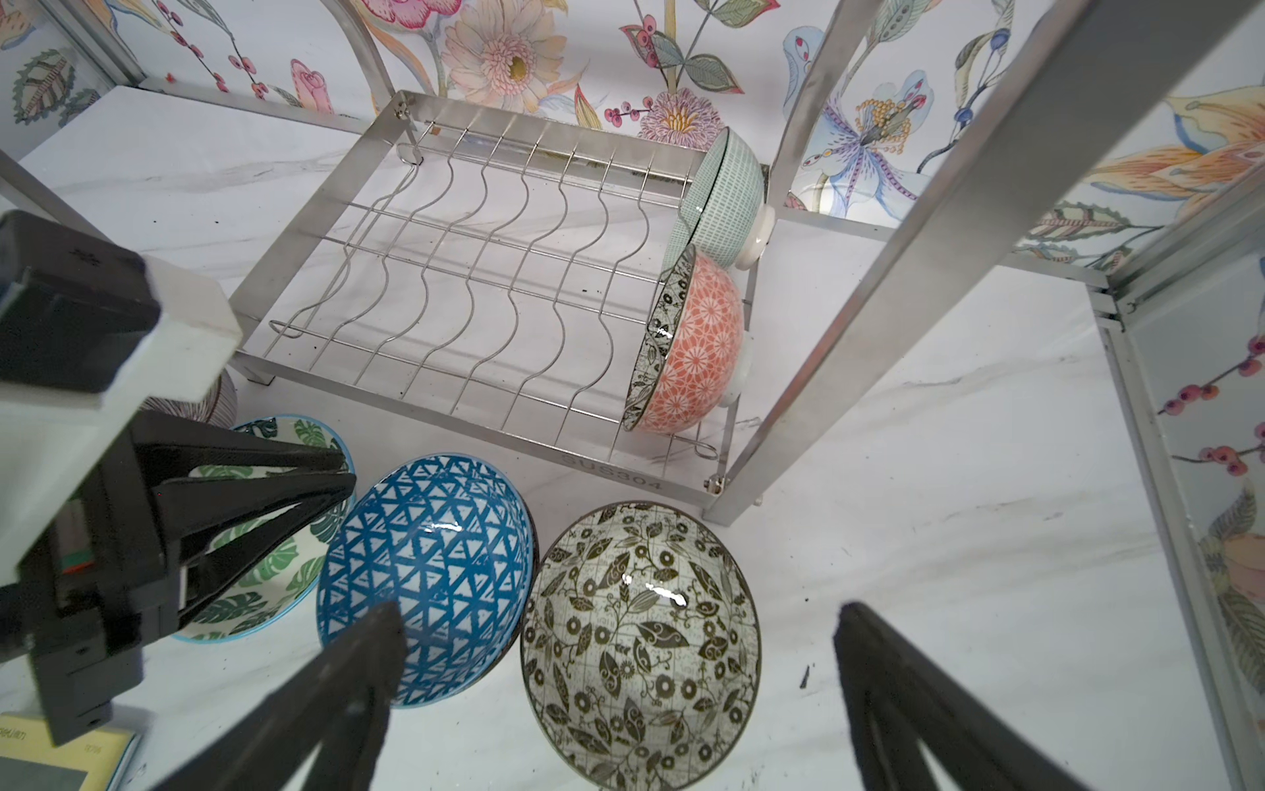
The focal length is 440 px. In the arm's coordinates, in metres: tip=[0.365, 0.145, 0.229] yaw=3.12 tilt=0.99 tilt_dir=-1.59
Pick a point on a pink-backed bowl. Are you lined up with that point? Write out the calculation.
Pink-backed bowl: pixel (692, 344)
Where the gripper would land if lowered straight down: (610, 640)
Gap right in the image ≈ 0.042 m
Gap up in the image ≈ 0.122 m
Image right, in the arm's axes = (cos(yaw), sin(yaw)) = (cos(3.12), sin(3.12)) = (-1.000, 0.022)
Image up, in the arm's axes = (-sin(yaw), cos(yaw)) = (-0.022, -1.000)
Move = gap right * image right + gap up * image up = 0.042 * (-1.000, 0.022) + 0.122 * (-0.022, -1.000) = (-0.045, -0.121) m
New position = tip + move = (0.365, 0.145) + (-0.045, -0.121) = (0.320, 0.024) m
Distance to move = sqrt((-0.045)^2 + (-0.121)^2) = 0.129 m
Lined up (within 0.02 m)? 0.129 >= 0.02, so no
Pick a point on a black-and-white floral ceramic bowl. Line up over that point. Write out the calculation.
Black-and-white floral ceramic bowl: pixel (639, 621)
Where the gripper would land if lowered straight down: (610, 640)
Gap right in the image ≈ 0.018 m
Gap up in the image ≈ 0.008 m
Image right, in the arm's axes = (cos(yaw), sin(yaw)) = (cos(3.12), sin(3.12)) = (-1.000, 0.022)
Image up, in the arm's axes = (-sin(yaw), cos(yaw)) = (-0.022, -1.000)
Move = gap right * image right + gap up * image up = 0.018 * (-1.000, 0.022) + 0.008 * (-0.022, -1.000) = (-0.018, -0.008) m
New position = tip + move = (0.365, 0.145) + (-0.018, -0.008) = (0.347, 0.137) m
Distance to move = sqrt((-0.018)^2 + (-0.008)^2) = 0.01970 m
Lined up before the move (within 0.02 m)? 0.01970 < 0.02, so yes
